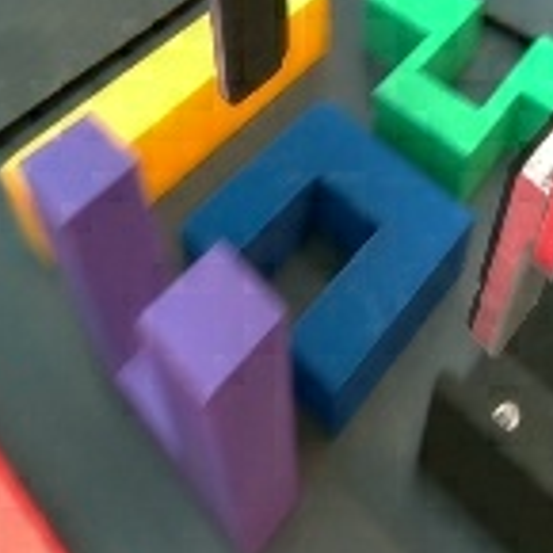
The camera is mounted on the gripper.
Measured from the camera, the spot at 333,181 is 0.294 m away.
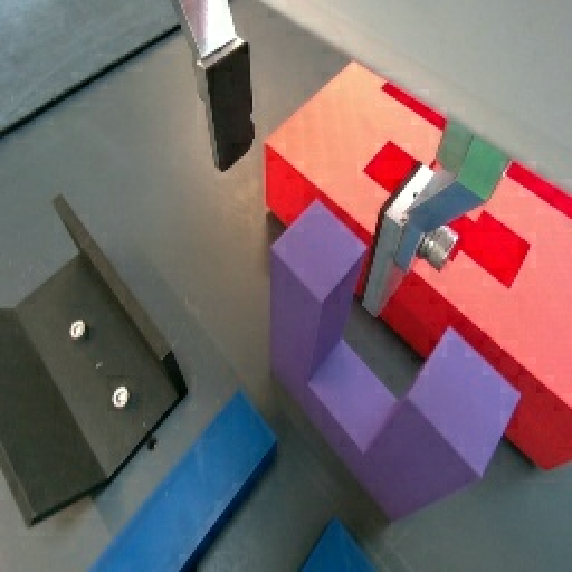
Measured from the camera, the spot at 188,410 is 0.219 m away.
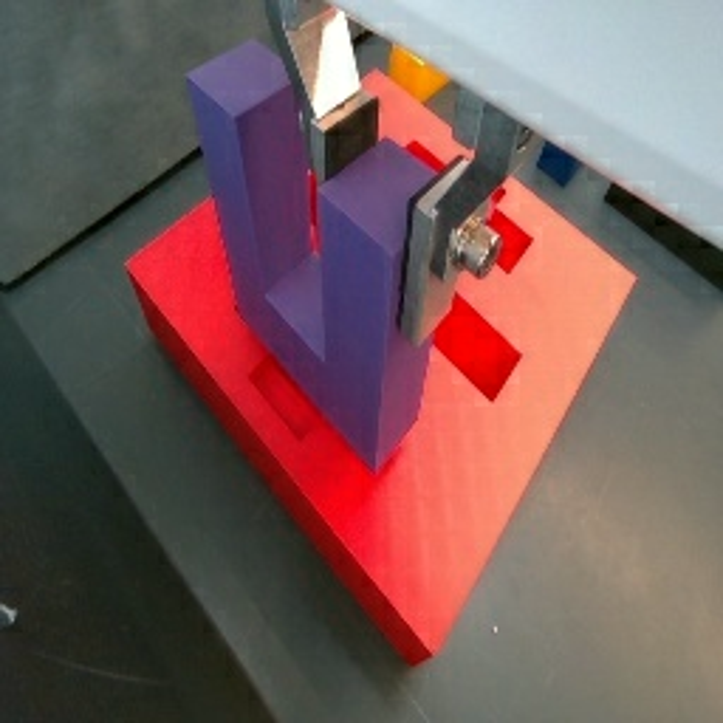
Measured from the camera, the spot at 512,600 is 0.251 m away.
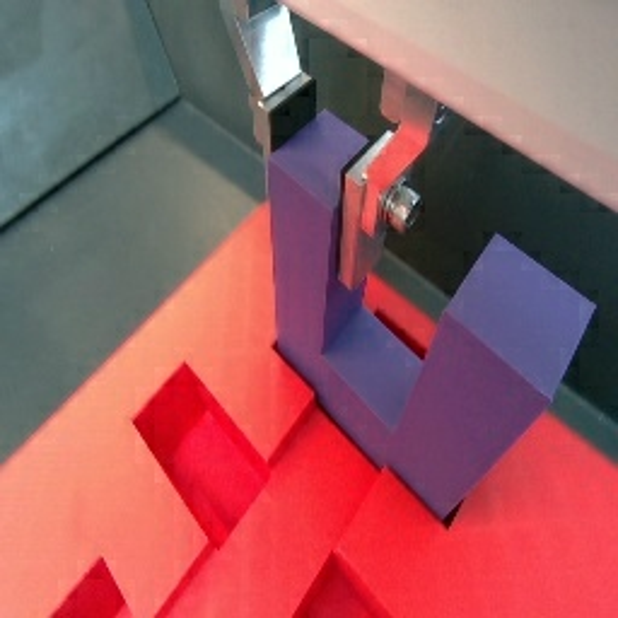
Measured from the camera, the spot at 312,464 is 0.178 m away.
